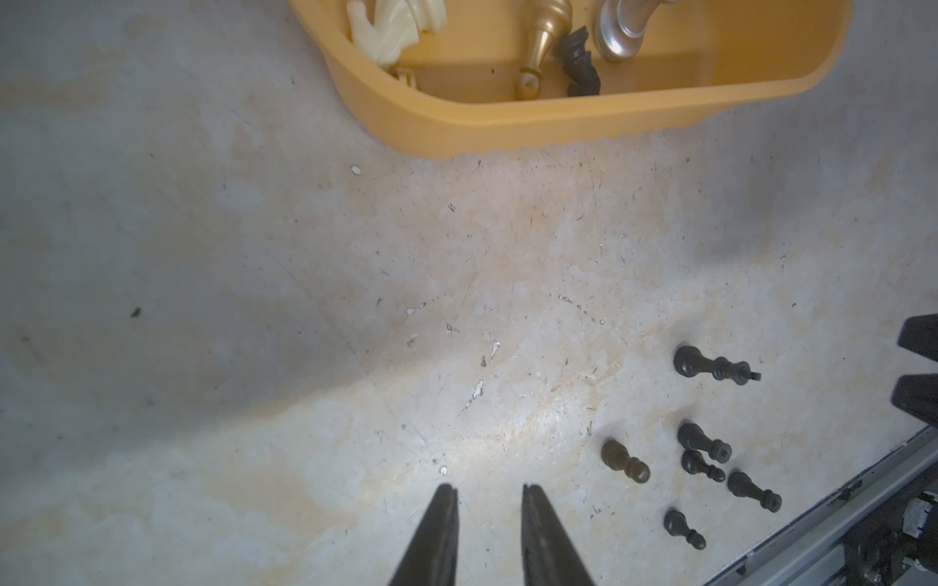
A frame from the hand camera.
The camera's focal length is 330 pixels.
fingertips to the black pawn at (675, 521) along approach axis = 0.071 m.
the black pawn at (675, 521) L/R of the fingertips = Right.
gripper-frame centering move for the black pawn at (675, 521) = 0.132 m right, 0.130 m down.
